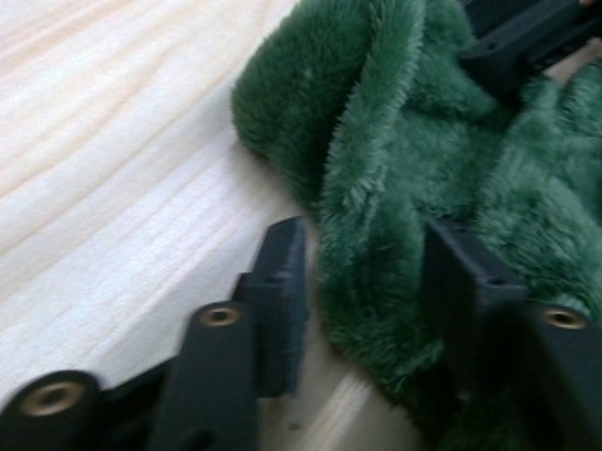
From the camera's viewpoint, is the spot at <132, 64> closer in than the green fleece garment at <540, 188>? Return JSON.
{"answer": false}
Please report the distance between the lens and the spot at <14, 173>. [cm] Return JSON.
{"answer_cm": 12.2}
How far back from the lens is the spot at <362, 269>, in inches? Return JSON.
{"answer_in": 3.8}
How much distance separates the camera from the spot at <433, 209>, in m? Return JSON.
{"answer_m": 0.116}
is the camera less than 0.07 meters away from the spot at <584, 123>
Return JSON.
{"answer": false}
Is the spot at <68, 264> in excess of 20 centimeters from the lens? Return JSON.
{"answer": false}
